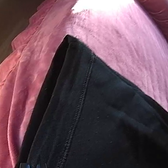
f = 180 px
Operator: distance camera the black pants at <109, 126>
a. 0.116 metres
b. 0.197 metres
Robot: b
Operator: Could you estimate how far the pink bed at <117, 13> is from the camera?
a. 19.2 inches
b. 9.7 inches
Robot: a
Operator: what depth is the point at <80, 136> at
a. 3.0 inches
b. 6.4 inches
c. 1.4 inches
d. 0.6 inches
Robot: b
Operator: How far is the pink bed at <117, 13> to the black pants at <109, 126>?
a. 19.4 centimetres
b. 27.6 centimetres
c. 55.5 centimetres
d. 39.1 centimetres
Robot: d
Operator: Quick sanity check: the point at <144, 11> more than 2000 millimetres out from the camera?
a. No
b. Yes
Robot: a
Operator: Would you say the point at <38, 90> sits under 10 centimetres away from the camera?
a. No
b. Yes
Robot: a
